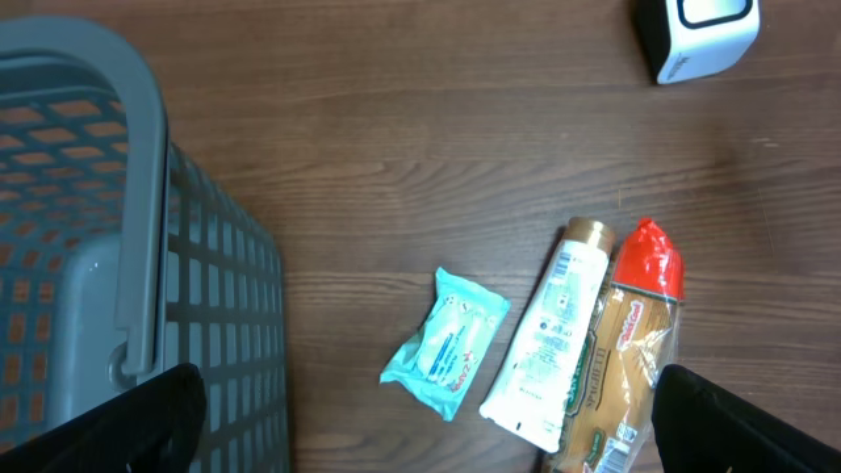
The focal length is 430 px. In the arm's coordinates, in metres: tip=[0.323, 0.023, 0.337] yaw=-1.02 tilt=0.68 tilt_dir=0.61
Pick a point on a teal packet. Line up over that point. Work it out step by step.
Teal packet: pixel (434, 365)
Spot straight below the gripper: (435, 349)
Gap right in the image ~ -0.001 m
Gap up in the image ~ -0.016 m
Image right, in the arm's axes = (cos(yaw), sin(yaw)) = (cos(-1.02), sin(-1.02)) = (0.523, -0.852)
Image up, in the arm's axes = (-sin(yaw), cos(yaw)) = (0.852, 0.523)
Move = gap right * image right + gap up * image up = -0.001 * (0.523, -0.852) + (-0.016) * (0.852, 0.523) = (-0.014, -0.008) m
Goal = tip + move = (0.323, 0.023) + (-0.014, -0.008) = (0.309, 0.015) m
Distance to move = sqrt((-0.014)**2 + (-0.008)**2) = 0.016 m
Lined up before moving (within 0.02 m)? 0.016 < 0.02, so yes
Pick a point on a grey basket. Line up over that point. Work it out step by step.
Grey basket: pixel (141, 293)
Spot straight below the gripper: (435, 349)
Gap right in the image ~ -0.114 m
Gap up in the image ~ 0.026 m
Image right, in the arm's axes = (cos(yaw), sin(yaw)) = (cos(-1.02), sin(-1.02)) = (0.523, -0.852)
Image up, in the arm's axes = (-sin(yaw), cos(yaw)) = (0.852, 0.523)
Move = gap right * image right + gap up * image up = -0.114 * (0.523, -0.852) + 0.026 * (0.852, 0.523) = (-0.037, 0.111) m
Goal = tip + move = (0.323, 0.023) + (-0.037, 0.111) = (0.286, 0.134) m
Distance to move = sqrt((-0.037)**2 + 0.111**2) = 0.117 m
Lined up before moving (within 0.02 m)? 0.117 >= 0.02, so no
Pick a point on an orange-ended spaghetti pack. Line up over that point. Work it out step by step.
Orange-ended spaghetti pack: pixel (632, 334)
Spot straight below the gripper: (435, 349)
Gap right in the image ~ 0.175 m
Gap up in the image ~ 0.015 m
Image right, in the arm's axes = (cos(yaw), sin(yaw)) = (cos(-1.02), sin(-1.02)) = (0.523, -0.852)
Image up, in the arm's axes = (-sin(yaw), cos(yaw)) = (0.852, 0.523)
Move = gap right * image right + gap up * image up = 0.175 * (0.523, -0.852) + 0.015 * (0.852, 0.523) = (0.104, -0.141) m
Goal = tip + move = (0.323, 0.023) + (0.104, -0.141) = (0.427, -0.118) m
Distance to move = sqrt(0.104**2 + (-0.141)**2) = 0.175 m
Lined up before moving (within 0.02 m)? 0.175 >= 0.02, so no
